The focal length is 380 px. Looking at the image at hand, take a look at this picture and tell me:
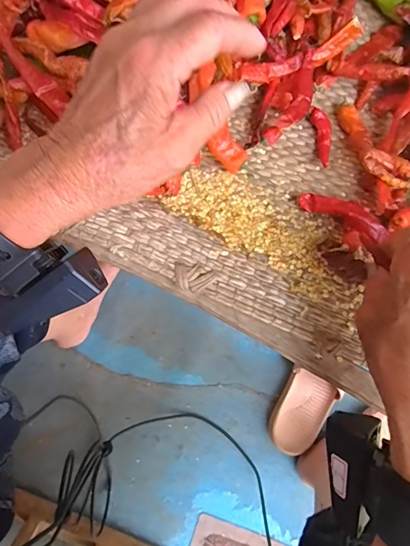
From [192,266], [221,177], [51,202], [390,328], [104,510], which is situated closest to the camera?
[51,202]

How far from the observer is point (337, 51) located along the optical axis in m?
0.35

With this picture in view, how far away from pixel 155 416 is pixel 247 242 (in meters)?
0.45

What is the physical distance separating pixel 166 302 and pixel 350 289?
17.02 inches

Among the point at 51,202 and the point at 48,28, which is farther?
the point at 48,28

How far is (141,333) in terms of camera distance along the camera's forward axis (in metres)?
0.69

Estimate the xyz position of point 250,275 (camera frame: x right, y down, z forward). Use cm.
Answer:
(3.6, 0.2, 30.2)

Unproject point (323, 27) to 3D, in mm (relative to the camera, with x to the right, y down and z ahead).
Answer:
(116, -240, 371)

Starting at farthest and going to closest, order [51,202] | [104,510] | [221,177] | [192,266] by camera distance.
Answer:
1. [104,510]
2. [221,177]
3. [192,266]
4. [51,202]

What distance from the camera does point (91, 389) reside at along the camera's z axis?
0.66 metres

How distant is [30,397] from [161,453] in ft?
0.80

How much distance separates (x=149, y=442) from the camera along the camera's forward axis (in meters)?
0.65

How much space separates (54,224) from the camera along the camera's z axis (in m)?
0.20

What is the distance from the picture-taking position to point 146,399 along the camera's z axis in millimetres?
663

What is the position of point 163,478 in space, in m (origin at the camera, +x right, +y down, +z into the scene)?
(-0.070, 0.344, 0.638)

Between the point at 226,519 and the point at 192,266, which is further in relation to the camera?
the point at 226,519

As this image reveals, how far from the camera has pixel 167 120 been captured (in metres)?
0.19

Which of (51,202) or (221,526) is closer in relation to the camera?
(51,202)

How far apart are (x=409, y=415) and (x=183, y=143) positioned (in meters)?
0.18

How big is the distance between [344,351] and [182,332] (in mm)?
426

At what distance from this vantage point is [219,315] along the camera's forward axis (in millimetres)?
291

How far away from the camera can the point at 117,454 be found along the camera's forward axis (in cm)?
63.8

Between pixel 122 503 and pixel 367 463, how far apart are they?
51.9 cm
